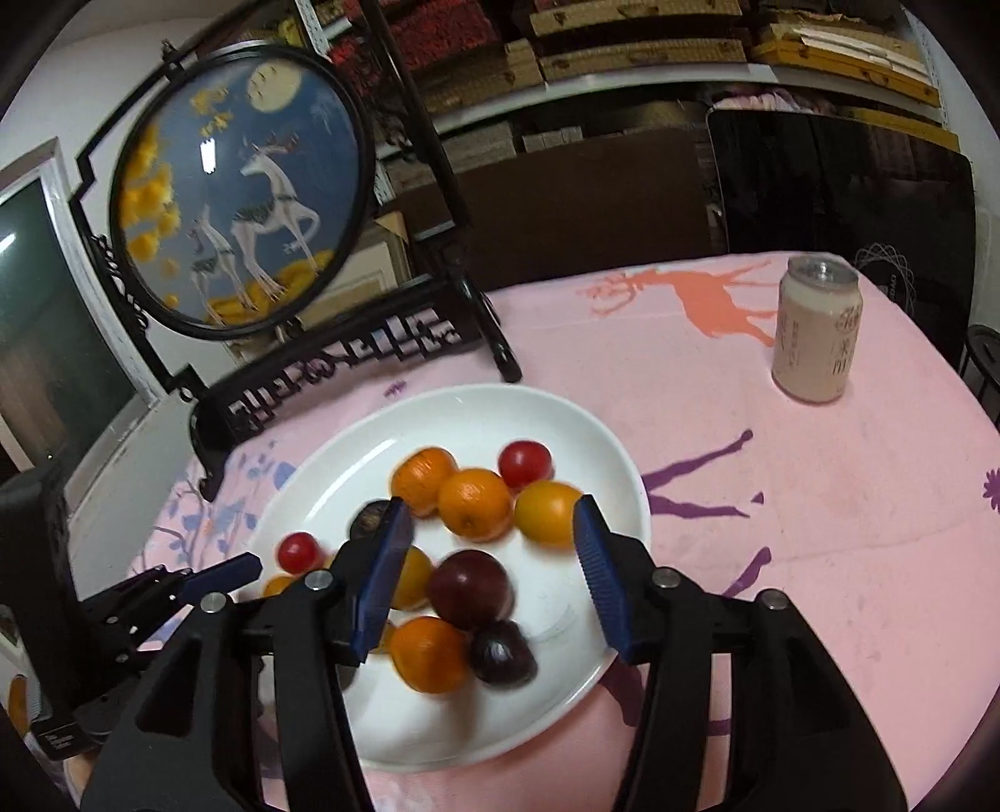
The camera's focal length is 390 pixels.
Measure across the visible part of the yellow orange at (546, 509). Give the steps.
Physical size ≈ 3.4 cm
Opposite edges: (540, 547), (551, 480)
Apparent size = √((551 - 540)² + (547 - 480)²) = 68 px
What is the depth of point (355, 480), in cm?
27.8
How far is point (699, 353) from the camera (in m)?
0.279
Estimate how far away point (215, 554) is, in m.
0.276
